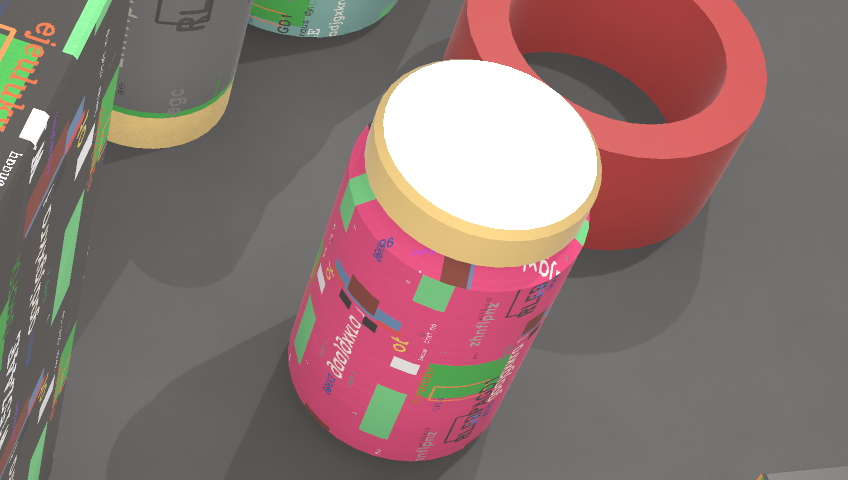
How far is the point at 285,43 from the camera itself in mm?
612

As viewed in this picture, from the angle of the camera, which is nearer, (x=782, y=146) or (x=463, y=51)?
(x=463, y=51)

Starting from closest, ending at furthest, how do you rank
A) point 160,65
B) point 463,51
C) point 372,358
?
1. point 372,358
2. point 160,65
3. point 463,51

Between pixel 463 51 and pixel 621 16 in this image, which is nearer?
pixel 463 51

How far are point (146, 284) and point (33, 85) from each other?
238mm

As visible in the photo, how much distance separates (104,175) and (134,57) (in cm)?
4.3

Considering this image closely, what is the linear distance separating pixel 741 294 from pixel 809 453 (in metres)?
0.06

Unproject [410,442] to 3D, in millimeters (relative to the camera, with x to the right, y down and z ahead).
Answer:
(-4, 58, 505)

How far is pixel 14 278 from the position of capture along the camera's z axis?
12.55 inches

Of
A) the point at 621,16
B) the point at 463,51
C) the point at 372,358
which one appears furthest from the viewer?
the point at 621,16

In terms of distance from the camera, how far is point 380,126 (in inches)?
17.63

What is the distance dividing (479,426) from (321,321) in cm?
6.0

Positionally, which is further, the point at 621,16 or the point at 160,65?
the point at 621,16

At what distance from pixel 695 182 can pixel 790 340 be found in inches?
2.47

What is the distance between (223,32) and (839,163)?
0.790 ft

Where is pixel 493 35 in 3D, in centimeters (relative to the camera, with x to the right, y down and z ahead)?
(2.2, -6.6, 57.0)

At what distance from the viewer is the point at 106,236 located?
0.54m

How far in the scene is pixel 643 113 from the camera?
63.6cm

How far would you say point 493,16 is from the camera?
0.58 m

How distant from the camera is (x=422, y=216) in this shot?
0.44 meters

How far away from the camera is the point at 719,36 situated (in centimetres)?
59.8

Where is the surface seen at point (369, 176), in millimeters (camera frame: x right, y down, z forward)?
(-14, -16, 451)

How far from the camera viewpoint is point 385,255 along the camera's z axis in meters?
0.45
